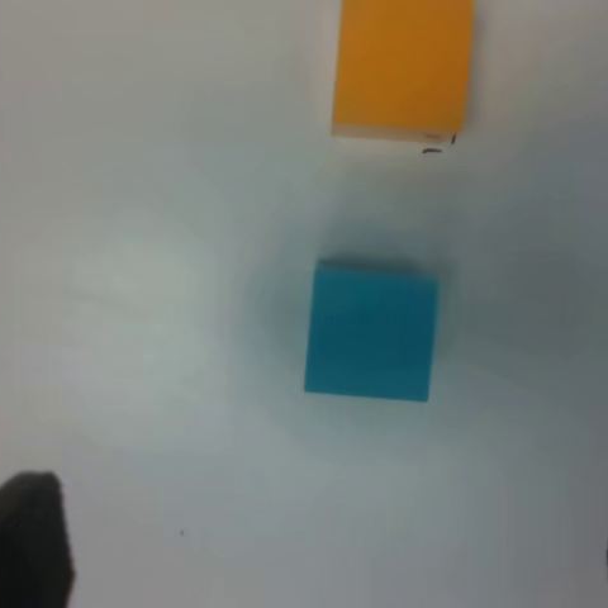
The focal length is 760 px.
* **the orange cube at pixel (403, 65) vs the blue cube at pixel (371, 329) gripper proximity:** The blue cube
